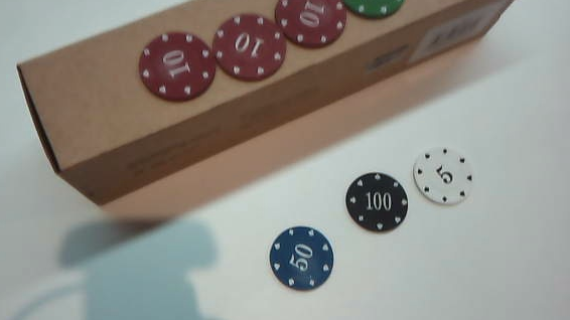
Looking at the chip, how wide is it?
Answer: 0.039 metres.
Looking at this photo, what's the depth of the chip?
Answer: 0.277 metres.
